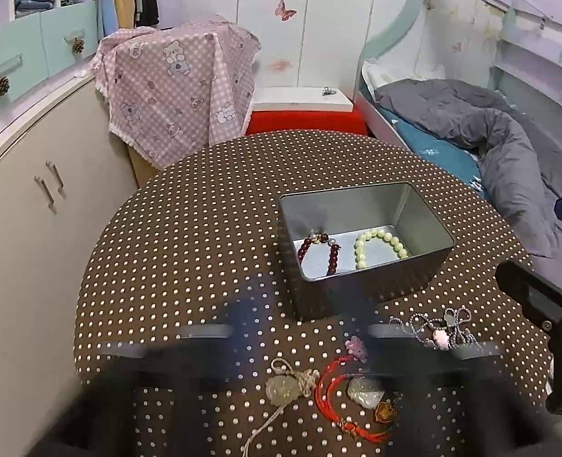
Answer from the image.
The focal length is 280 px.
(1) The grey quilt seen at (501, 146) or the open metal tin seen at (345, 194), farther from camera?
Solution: The grey quilt
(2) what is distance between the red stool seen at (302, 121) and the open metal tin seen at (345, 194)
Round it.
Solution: 1.25 m
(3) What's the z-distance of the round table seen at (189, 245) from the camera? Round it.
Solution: 0.29 m
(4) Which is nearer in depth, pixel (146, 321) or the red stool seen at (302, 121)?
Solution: Pixel (146, 321)
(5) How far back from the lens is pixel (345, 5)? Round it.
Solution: 1.20 m
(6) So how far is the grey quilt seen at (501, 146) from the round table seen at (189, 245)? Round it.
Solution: 1.10 m
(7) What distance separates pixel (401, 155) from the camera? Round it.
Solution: 0.43 m
